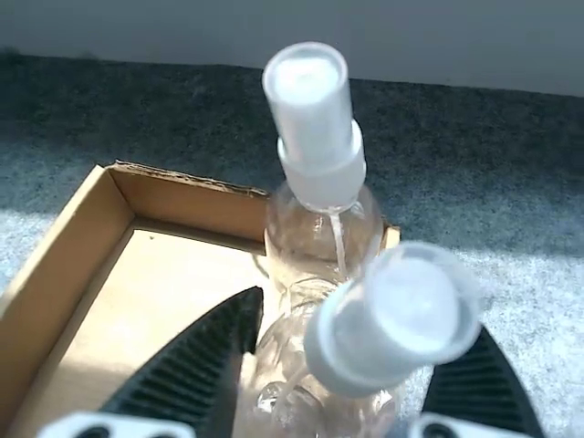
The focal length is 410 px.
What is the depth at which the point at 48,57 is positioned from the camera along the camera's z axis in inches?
12.89

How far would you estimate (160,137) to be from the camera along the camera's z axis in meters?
0.280

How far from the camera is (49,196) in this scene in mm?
249

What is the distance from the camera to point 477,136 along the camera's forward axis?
28.7 centimetres

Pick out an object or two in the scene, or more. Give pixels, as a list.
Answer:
- held bottle [388, 311]

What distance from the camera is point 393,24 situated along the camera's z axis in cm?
28.4

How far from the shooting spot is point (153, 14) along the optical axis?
29.4 cm

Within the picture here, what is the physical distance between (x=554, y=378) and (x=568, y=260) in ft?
0.231

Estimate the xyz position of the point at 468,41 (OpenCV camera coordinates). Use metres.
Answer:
(0.116, -0.125, 0.289)

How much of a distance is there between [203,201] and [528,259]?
182mm

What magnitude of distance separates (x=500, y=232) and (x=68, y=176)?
265mm

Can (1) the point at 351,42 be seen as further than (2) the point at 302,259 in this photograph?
Yes

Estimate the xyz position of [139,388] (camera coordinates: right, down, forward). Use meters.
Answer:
(-0.032, 0.034, 0.082)

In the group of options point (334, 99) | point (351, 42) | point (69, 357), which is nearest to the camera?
point (334, 99)

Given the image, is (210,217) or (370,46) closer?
(210,217)

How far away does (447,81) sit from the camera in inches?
12.43

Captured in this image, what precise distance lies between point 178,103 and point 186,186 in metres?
0.118

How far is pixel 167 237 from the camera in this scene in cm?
23.1
